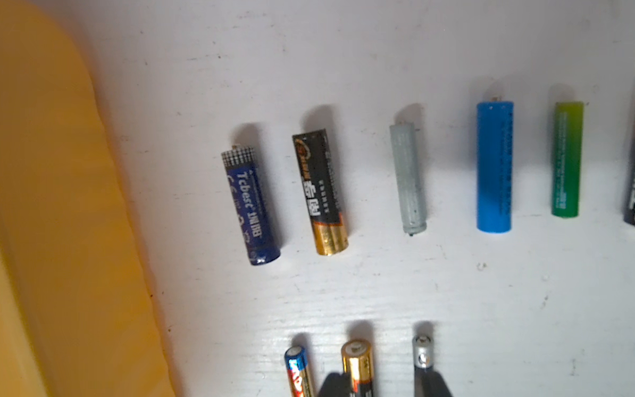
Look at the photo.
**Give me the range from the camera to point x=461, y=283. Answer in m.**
0.152 m

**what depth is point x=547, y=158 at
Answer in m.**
0.133 m

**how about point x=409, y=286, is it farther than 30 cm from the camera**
no

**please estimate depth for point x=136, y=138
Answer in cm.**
17.4 cm

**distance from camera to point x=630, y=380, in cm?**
14.3 cm

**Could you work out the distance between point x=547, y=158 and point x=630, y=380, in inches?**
4.1 in

